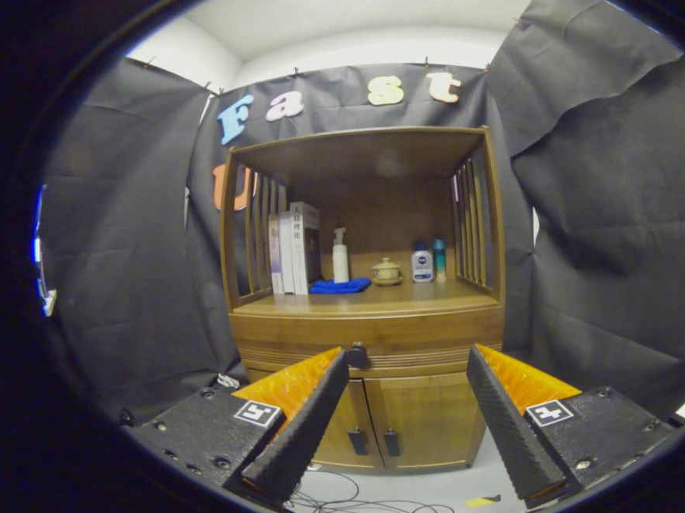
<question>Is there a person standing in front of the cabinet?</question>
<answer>No</answer>
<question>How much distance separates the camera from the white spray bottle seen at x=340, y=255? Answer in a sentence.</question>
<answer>The estimated depth of the white spray bottle seen at x=340, y=255 from the camera is 73.9 centimeters.</answer>
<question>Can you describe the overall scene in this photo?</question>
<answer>A two-fingered gripper with orange and black jaws faces a wooden cabinet with an open shelf holding books, bottles, a blue cloth and a small lidded pot. Black fabric hangs around the cabinet, with colourful letters attached to it. Some cables lie on the pale floor below.</answer>
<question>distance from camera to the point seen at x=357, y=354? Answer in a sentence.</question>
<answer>In this image, the depth of the point seen at x=357, y=354 is roughly 41.1 centimeters.</answer>
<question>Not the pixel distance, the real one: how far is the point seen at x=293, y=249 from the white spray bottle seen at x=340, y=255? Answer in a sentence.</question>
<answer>The segment joining the point seen at x=293, y=249 and the white spray bottle seen at x=340, y=255 has a length of 15.4 centimeters.</answer>
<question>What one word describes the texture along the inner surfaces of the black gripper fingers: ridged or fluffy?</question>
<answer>Ridged</answer>
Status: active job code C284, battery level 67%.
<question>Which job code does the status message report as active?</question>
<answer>The active job code is C284.</answer>
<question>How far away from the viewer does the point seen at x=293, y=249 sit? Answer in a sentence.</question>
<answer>The estimated depth of the point seen at x=293, y=249 from the camera is 65.1 centimeters.</answer>
